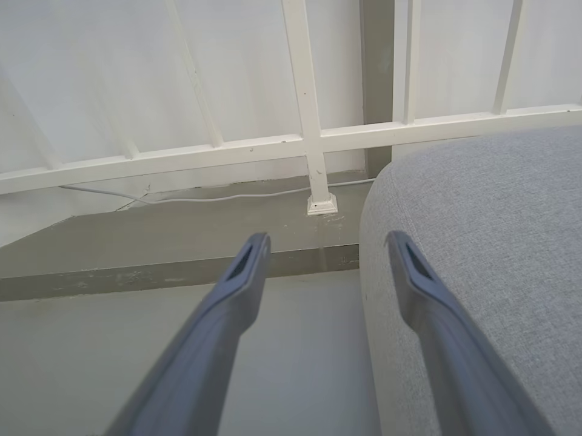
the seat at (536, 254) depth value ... 17.0 centimeters
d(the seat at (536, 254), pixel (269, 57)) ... 75.3 centimeters
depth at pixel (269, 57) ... 75.3 centimeters
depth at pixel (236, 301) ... 8.2 centimeters
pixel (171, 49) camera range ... 76.1 centimeters
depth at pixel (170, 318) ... 62.7 centimeters
